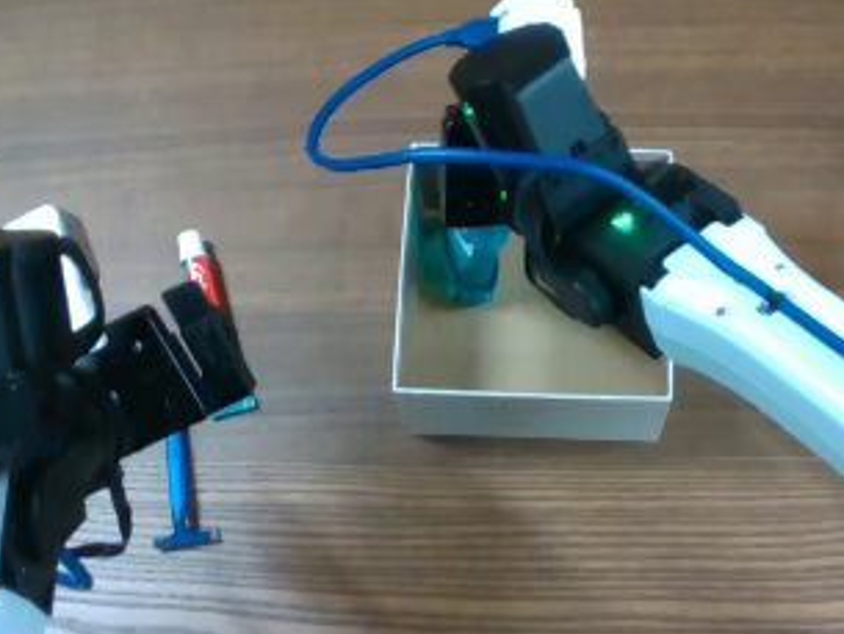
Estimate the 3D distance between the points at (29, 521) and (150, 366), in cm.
17.0
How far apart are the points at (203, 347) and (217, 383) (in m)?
0.020
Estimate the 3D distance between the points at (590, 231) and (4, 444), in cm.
27.2
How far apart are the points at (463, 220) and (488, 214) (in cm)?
1.5
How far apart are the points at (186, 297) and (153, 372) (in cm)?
4.4
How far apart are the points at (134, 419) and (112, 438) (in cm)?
3.0
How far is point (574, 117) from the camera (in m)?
0.608
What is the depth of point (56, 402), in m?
0.565
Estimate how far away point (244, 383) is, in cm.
65.8
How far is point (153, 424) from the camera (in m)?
0.645
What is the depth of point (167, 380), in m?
0.639
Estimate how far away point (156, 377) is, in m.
0.639
